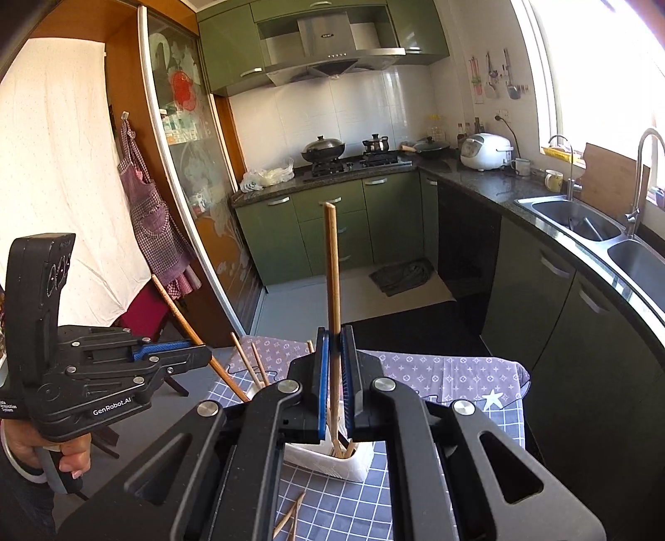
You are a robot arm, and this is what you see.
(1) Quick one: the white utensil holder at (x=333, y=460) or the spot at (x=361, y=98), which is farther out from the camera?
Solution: spot at (x=361, y=98)
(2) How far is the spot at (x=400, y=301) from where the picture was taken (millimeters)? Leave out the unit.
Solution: 1661
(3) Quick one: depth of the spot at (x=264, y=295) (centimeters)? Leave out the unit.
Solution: 201
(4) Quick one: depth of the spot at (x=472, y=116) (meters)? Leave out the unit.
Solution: 1.35
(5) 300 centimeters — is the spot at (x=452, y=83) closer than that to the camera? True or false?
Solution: True
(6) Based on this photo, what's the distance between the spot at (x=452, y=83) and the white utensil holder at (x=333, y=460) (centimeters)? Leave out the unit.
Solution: 221
